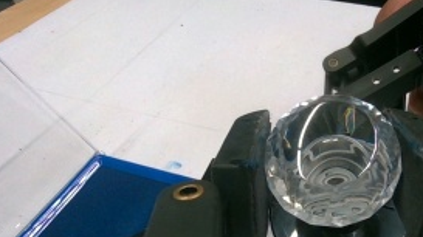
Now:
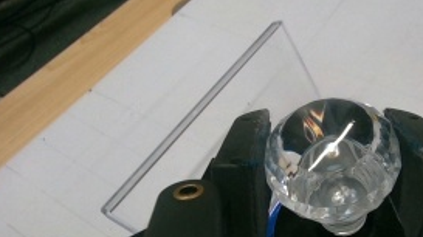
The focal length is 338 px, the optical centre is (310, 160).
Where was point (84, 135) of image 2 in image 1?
out of view
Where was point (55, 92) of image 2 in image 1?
out of view
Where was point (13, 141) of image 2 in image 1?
out of view
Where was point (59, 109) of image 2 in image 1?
out of view
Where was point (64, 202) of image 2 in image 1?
out of view
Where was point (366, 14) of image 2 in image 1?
[161, 61]
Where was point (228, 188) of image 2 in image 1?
on the gripper
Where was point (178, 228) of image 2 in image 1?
on the gripper
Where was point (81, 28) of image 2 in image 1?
out of view
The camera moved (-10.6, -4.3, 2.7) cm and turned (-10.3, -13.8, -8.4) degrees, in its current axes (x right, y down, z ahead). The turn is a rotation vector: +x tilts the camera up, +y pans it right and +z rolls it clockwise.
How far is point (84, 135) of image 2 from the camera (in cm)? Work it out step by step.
Match in image 1: out of view, so can't triangulate
Estimated depth ≈ 27.9 cm
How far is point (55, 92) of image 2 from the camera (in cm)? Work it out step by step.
Match in image 1: out of view, so can't triangulate
Estimated depth ≈ 33.0 cm
